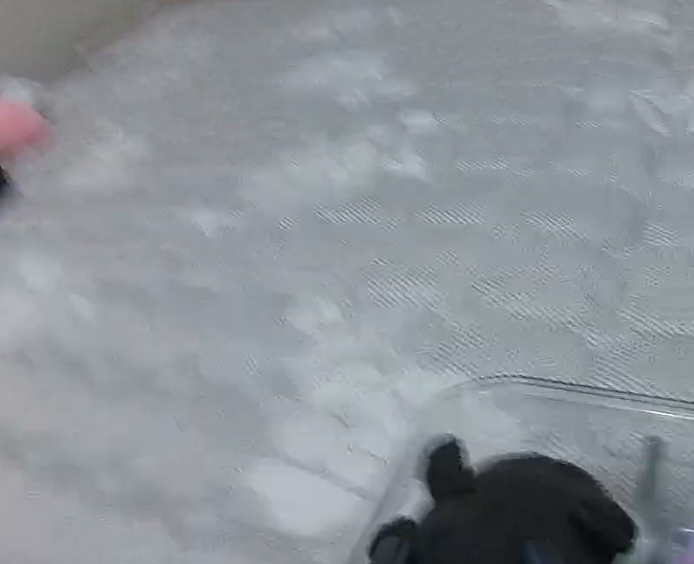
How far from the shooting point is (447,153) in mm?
461

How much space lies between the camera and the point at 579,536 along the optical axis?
137 millimetres

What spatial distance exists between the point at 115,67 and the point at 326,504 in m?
1.121

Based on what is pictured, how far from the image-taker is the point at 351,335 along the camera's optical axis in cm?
33.3

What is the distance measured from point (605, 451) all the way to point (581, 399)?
0.096 feet

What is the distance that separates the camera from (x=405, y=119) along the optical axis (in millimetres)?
531

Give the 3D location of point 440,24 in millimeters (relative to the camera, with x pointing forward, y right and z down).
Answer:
(736, 101, -317)

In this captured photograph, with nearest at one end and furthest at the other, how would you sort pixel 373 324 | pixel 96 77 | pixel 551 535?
1. pixel 551 535
2. pixel 373 324
3. pixel 96 77

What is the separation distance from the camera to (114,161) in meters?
0.688

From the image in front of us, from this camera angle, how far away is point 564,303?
0.306m

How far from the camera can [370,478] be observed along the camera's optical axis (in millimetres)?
258

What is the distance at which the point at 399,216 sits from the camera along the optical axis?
41.2 cm

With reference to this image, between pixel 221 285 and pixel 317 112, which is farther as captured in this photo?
pixel 317 112

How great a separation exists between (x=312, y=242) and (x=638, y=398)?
0.233 meters

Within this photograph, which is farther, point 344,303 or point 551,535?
point 344,303

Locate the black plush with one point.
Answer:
[509,504]

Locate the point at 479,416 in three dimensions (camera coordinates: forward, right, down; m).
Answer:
(0.266, 0.056, 0.057)

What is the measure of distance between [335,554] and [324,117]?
433mm
